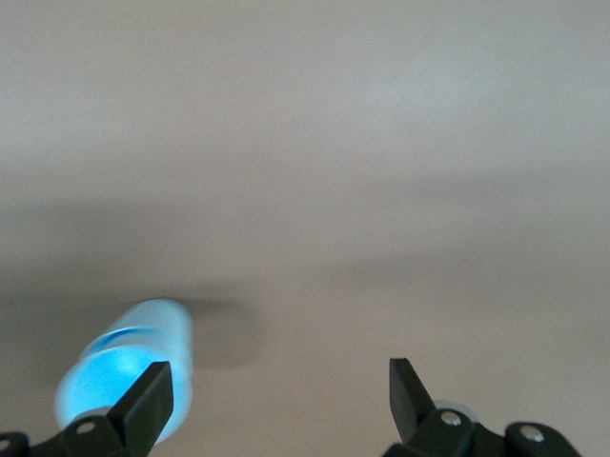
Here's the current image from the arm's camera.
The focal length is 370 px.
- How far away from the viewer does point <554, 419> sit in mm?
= 477
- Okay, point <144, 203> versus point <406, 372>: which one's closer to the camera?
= point <406, 372>
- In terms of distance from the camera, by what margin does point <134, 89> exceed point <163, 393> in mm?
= 181
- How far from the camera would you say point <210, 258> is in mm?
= 363
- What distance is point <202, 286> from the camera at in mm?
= 368
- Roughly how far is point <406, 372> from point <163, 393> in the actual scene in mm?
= 91
